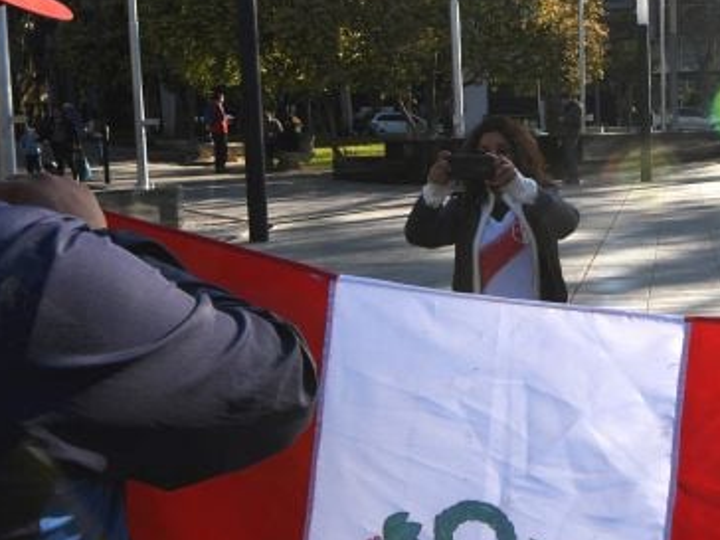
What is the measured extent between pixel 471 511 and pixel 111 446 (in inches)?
60.9

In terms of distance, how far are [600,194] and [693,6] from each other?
39400mm

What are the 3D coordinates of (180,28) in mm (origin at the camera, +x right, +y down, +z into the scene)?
(-3537, -4832, 28252)

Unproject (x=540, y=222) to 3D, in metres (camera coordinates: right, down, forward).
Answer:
(0.70, -0.18, 5.28)

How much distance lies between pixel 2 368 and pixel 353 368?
168 cm

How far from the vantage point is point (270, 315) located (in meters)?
1.38

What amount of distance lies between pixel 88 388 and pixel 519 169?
441 centimetres

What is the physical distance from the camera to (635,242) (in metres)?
14.1

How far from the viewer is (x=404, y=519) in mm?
2748

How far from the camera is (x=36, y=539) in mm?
1297

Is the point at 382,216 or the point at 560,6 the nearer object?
the point at 382,216

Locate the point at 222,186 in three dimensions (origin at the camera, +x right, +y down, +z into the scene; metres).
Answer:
(-2.41, -1.48, 25.08)

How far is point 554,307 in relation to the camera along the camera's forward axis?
2832 mm

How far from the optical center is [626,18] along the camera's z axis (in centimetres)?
6206

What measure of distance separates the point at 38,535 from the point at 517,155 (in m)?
4.43

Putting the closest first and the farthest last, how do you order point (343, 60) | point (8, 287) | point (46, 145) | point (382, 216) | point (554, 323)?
point (8, 287)
point (554, 323)
point (382, 216)
point (343, 60)
point (46, 145)

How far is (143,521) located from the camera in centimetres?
280

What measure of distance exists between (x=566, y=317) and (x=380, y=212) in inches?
622

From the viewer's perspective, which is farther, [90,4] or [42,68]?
[42,68]

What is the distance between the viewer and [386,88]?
27540 mm

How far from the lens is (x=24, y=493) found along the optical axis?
1.26m

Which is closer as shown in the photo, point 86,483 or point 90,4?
point 86,483

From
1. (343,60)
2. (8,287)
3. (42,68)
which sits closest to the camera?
(8,287)
